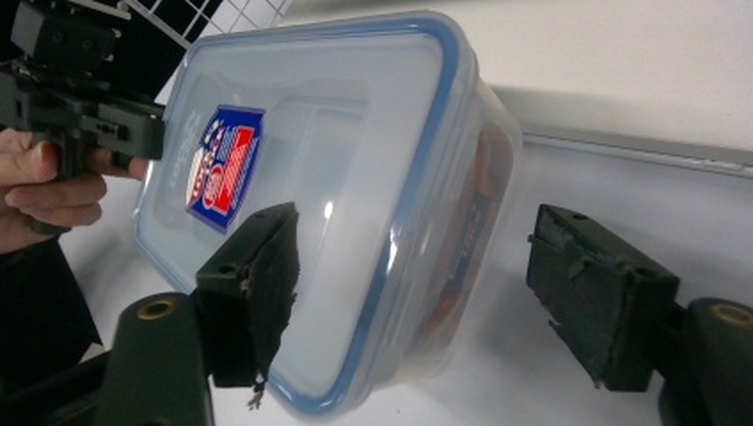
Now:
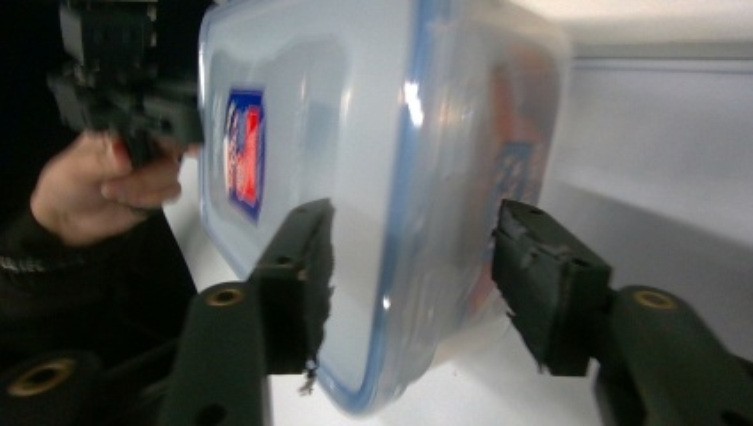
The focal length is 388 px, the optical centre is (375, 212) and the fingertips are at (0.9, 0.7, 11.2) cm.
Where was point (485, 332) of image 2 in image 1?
[429, 363]
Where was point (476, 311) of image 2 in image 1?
[428, 338]
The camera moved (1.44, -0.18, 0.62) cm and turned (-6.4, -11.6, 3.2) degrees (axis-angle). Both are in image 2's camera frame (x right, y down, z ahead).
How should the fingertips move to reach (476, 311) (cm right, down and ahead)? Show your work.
Same point in image 1: (428, 338)
Lens distortion: small
Without the rotation = (428, 338) rotated by (6.4, 11.6, -3.2) degrees = (515, 291)
Parallax in x = 515 - 476 = 39 px
Pixels from centre = 515 - 375 = 140 px
Depth = (focal length * move right - pixels from centre * move ahead) / parallax = (388 * 1.44 - 140 * 0.62) / 39 = (558.72 - 86.8) / 39 = 471.92 / 39 = 12.1 cm
Right of the camera = (x - centre x) * depth / focal length = (476 - 375) * 12.1 / 388 = 3.1 cm
Down from the camera = (y - centre y) * depth / focal length = (311 - 212) * 12.1 / 388 = 3.1 cm
From the fingertips = (right, down, depth) - fingertips = (3.1, 3.1, 12.1) - (0.9, 0.7, 11.2) = (2.2, 2.4, 0.9) cm
Between the fingers? no
